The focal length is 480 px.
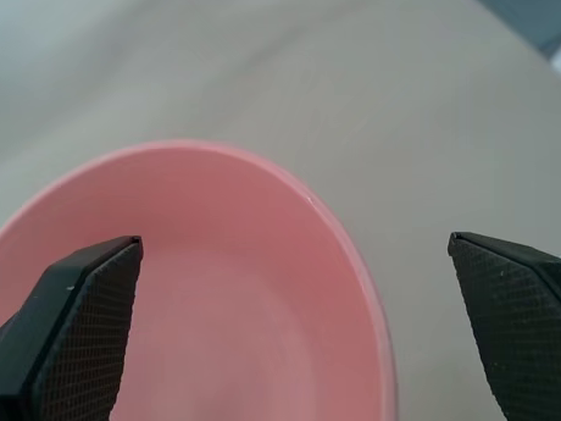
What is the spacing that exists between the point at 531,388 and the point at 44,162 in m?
0.249

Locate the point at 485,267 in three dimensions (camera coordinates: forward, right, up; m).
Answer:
(0.090, 0.037, -0.010)

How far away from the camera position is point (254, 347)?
0.158 metres

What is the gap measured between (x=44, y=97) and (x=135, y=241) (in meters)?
0.222

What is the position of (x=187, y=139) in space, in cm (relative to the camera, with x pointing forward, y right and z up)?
(22.3, -4.4, 3.3)

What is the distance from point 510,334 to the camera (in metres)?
0.081

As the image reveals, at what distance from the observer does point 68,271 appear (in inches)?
2.88

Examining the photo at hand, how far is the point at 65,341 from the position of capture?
0.062m

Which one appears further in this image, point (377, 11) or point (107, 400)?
point (377, 11)

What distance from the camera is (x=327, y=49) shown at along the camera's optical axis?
0.221 m

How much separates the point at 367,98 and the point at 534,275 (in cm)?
13.8

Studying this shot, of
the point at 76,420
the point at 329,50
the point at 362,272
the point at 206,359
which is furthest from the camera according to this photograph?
the point at 329,50

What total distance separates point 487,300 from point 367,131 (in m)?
0.114

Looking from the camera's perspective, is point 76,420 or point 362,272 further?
point 362,272

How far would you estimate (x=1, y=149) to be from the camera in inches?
10.71

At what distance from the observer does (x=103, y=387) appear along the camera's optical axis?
0.077 m

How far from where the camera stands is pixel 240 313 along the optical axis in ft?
0.534

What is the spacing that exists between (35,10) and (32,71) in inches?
2.34

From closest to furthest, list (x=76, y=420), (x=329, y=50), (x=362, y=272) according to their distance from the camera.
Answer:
(x=76, y=420), (x=362, y=272), (x=329, y=50)

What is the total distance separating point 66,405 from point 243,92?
0.183 metres

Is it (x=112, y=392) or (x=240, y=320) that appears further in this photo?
(x=240, y=320)

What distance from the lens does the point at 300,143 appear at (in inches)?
7.85

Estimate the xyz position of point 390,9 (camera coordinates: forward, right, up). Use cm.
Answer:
(21.8, 4.9, 9.1)
